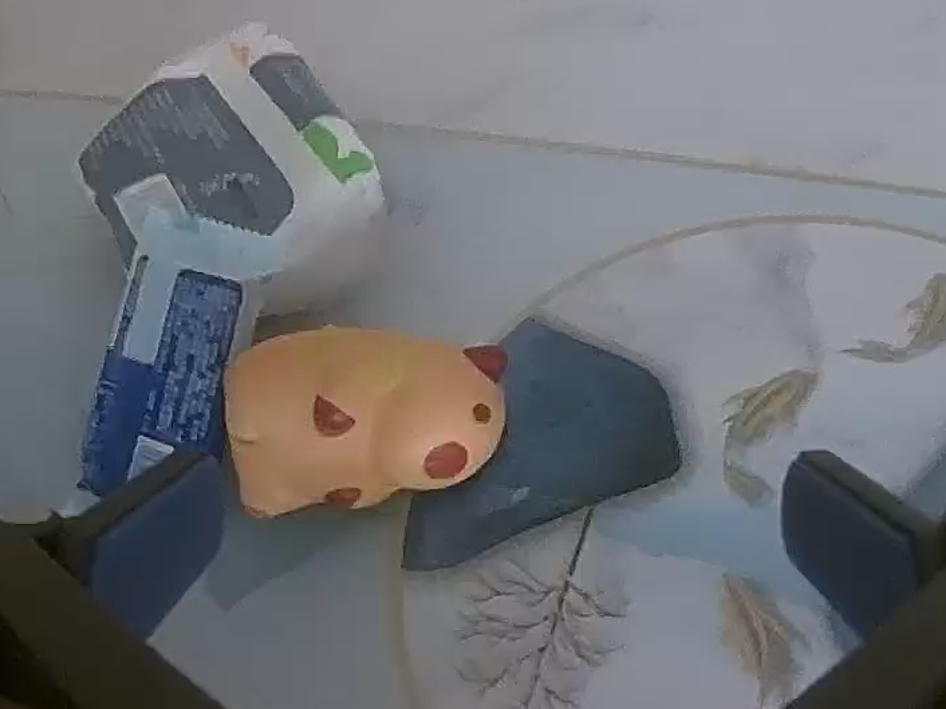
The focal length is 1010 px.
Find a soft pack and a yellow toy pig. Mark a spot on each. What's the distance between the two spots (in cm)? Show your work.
Soft pack: pixel (243, 161), depth ≈ 31.0 cm
Yellow toy pig: pixel (363, 422), depth ≈ 24.1 cm
Gap across the image ≈ 8.4 cm
Depth gap = 31.0 - 24.1 = 6.9 cm
Total distance = √(gap across the image² + depth gap²) = √(8.4² + 6.9²) = 10.9 cm
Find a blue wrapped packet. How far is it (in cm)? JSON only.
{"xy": [169, 362], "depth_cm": 26.6}
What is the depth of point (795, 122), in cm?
36.6
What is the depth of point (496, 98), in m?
0.389
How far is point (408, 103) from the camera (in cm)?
39.1
